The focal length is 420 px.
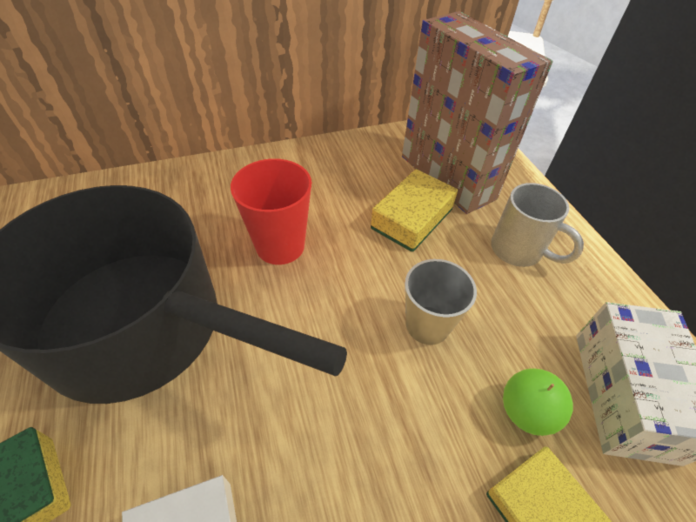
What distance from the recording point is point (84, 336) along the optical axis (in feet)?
1.531

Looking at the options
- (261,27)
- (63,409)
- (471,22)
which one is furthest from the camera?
(261,27)

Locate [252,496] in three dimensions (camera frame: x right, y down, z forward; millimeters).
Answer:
(-84, 209, 376)

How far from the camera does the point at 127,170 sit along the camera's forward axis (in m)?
0.653

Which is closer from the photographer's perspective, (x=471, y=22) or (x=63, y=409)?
(x=63, y=409)

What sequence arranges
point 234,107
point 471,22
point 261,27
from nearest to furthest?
point 471,22 < point 261,27 < point 234,107

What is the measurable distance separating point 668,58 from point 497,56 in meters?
0.443

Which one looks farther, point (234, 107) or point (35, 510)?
point (234, 107)

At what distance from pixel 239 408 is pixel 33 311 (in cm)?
25.4

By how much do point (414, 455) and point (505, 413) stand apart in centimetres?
10.4

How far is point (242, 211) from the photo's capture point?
0.471 metres

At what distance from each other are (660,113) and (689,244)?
233mm

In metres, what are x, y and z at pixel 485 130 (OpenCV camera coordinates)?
(0.167, -0.159, 0.515)

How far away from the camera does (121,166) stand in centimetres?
65.7

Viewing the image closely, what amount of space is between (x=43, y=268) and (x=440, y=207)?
1.559 feet

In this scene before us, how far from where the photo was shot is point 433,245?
1.873ft

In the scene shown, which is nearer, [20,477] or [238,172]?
[20,477]

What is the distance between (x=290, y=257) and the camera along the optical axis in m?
0.535

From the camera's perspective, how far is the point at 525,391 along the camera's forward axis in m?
0.390

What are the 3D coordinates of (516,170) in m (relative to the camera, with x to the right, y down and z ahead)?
(0.269, -0.145, 0.679)

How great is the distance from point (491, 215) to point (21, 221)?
0.568 metres

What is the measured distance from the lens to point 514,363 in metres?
0.465

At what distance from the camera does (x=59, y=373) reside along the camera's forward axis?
36.5cm
